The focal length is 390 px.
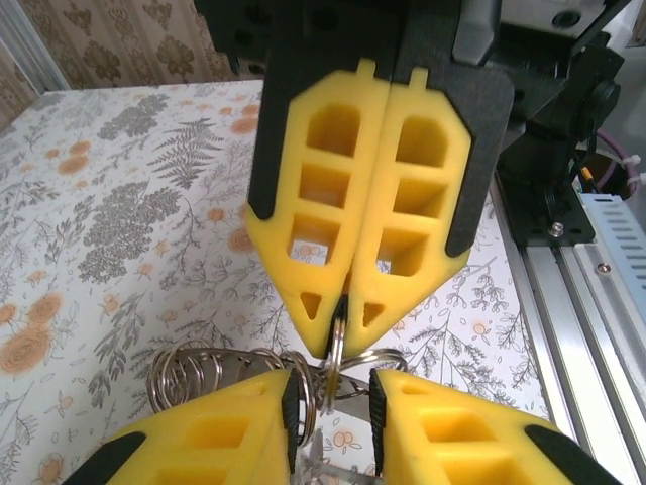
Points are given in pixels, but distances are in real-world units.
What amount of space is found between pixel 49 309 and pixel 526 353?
0.426m

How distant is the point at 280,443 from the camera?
0.247ft

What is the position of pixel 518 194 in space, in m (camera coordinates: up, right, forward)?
(0.050, 0.196, 0.399)

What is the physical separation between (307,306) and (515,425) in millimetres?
47

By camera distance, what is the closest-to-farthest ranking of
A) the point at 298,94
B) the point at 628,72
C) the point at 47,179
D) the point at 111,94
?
the point at 298,94 < the point at 47,179 < the point at 628,72 < the point at 111,94

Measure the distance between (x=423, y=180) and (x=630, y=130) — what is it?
0.529 meters

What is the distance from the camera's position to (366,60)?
3.16 inches

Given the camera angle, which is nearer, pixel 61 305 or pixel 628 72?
pixel 61 305

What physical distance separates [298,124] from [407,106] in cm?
2.3

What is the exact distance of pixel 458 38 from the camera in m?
0.080

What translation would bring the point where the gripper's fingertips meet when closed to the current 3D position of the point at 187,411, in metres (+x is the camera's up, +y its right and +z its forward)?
(0.004, -0.027, -0.024)

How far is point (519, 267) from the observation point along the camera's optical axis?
0.356 meters

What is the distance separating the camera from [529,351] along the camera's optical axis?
11.94 inches

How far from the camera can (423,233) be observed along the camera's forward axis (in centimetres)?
8.6

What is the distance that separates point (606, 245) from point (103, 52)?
80.7cm

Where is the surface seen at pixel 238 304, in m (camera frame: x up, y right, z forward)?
(-0.056, -0.080, 0.357)

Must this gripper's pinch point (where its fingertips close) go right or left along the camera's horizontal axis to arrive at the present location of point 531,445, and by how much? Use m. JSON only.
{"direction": "right", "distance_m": 0.029}

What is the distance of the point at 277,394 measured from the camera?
7.7cm

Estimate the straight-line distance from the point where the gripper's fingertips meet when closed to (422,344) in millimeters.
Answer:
239

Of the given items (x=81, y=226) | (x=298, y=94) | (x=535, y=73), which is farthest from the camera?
(x=81, y=226)

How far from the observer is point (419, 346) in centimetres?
31.5

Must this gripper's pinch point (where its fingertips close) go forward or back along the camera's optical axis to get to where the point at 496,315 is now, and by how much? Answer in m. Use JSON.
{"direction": "forward", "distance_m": 0.232}

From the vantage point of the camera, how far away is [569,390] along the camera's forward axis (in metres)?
0.282

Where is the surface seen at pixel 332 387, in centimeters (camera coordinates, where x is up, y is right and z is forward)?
(-3.4, 0.1, 9.3)

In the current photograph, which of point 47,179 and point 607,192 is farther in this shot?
point 47,179

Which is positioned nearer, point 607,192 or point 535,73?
point 535,73

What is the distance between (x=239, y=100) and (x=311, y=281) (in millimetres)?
577
